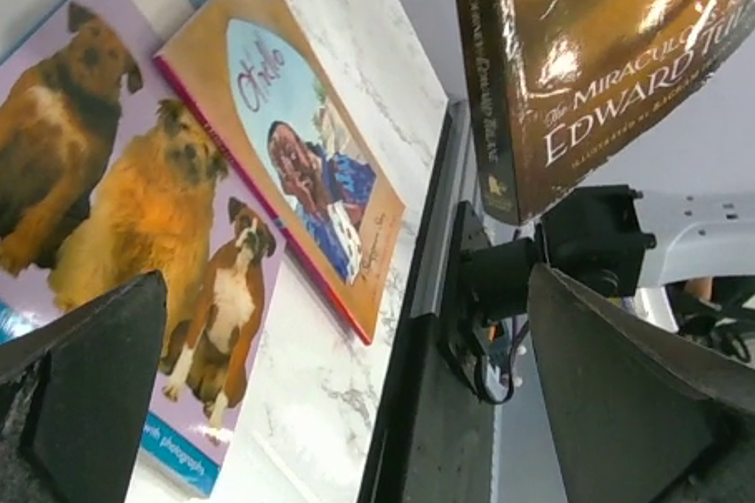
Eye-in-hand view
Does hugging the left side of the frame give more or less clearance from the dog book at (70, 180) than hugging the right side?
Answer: Less.
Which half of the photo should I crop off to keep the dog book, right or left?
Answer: Right.
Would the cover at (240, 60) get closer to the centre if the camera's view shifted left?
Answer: Yes.
